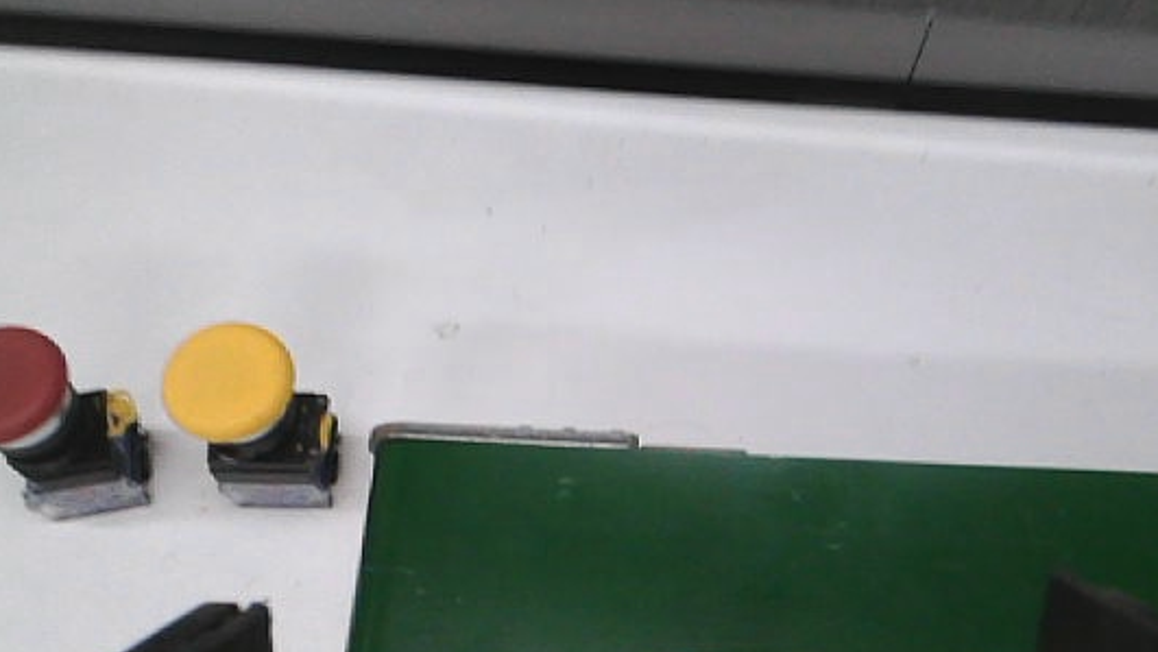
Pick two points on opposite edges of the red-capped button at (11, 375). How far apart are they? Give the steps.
Actual size: about 3.5 cm
Edges: (11, 328), (11, 441)
Size in pixels = 441 - 328 = 113 px
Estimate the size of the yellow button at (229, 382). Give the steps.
Actual size: about 3.6 cm
Edges: (164, 382), (293, 382)
Size in pixels = 293 - 164 = 129 px
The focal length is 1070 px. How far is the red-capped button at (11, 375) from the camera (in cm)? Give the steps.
Distance = focal length * actual size / size in pixels = 1070 * 3.5 / 113 = 33.1 cm
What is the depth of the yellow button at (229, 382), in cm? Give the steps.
Distance = focal length * actual size / size in pixels = 1070 * 3.6 / 129 = 29.9 cm
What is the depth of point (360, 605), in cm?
29.9
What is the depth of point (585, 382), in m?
0.401
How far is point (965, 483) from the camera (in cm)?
31.7
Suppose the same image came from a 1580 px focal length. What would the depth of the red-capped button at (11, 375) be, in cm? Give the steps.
Distance = focal length * actual size / size in pixels = 1580 * 3.5 / 113 = 48.9 cm
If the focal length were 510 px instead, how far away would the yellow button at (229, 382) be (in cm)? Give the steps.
Distance = focal length * actual size / size in pixels = 510 * 3.6 / 129 = 14.2 cm
